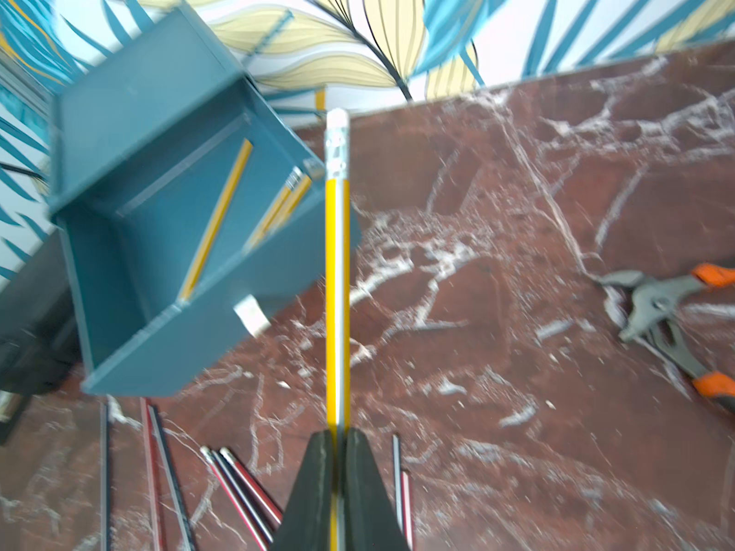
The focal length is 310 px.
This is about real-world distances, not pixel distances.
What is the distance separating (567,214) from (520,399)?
0.200 meters

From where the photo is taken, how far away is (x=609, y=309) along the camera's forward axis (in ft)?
1.058

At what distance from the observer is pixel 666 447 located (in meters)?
0.274

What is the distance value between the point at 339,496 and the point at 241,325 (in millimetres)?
152

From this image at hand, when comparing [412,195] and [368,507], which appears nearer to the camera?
[368,507]

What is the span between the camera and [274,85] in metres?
0.512

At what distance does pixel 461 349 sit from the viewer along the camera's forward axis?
33.3 centimetres

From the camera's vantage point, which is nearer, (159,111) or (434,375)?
(159,111)

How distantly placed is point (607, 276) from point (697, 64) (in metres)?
0.298

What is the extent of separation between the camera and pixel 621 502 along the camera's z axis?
26.4 cm

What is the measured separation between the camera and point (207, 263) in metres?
0.251

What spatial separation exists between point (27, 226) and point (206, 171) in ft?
1.711

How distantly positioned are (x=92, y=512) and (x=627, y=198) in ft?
2.266

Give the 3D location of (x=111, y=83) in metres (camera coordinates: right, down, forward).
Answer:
(-0.257, -0.179, 0.282)

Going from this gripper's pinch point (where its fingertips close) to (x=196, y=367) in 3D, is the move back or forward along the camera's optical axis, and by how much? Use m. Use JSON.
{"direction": "forward", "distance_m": 0.115}

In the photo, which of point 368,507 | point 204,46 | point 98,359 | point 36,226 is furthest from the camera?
point 36,226

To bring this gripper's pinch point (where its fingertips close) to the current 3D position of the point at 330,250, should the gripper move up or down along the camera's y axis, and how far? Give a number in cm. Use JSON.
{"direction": "up", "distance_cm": 5.6}

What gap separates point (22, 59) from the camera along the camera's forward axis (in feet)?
1.552

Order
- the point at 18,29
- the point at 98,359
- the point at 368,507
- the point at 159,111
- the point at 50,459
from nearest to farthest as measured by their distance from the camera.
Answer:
1. the point at 368,507
2. the point at 98,359
3. the point at 159,111
4. the point at 50,459
5. the point at 18,29

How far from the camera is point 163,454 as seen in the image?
1.122 feet

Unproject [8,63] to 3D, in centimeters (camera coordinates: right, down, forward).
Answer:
(-62.4, -34.4, 46.7)

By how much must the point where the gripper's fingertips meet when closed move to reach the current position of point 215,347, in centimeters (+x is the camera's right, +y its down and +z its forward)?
(-9.8, -0.2, 11.4)

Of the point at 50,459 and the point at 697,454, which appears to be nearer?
the point at 697,454

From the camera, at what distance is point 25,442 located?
1.281 feet

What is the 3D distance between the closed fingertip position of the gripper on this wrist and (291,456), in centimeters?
26.8

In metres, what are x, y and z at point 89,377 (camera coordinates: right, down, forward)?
(-0.157, 0.054, 0.159)

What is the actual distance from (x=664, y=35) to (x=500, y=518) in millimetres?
588
